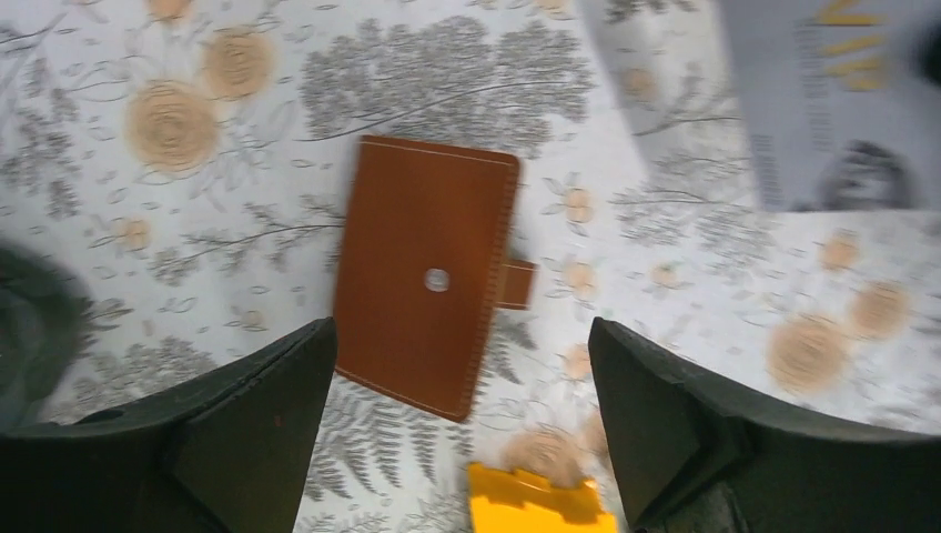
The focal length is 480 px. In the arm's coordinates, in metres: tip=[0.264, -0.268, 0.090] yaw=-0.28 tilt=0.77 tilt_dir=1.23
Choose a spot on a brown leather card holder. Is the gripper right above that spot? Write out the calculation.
Brown leather card holder: at (426, 277)
Spot straight below the gripper: (462, 311)
Offset right in the image ≈ -0.013 m
Offset up in the image ≈ 0.013 m
Image right, in the arm's axes = (cos(yaw), sin(yaw)) = (cos(-0.28), sin(-0.28)) = (0.961, -0.276)
Image up, in the arm's axes = (-sin(yaw), cos(yaw)) = (0.276, 0.961)
Move = offset right × image right + offset up × image up = -0.013 × (0.961, -0.276) + 0.013 × (0.276, 0.961) = (-0.009, 0.016) m
Target = tip + move = (0.264, -0.268) + (-0.009, 0.016) = (0.255, -0.252) m
Distance to move = √((-0.009)² + 0.016²) = 0.018 m
Lined up (within 0.02 m)? 0.018 < 0.02, so yes
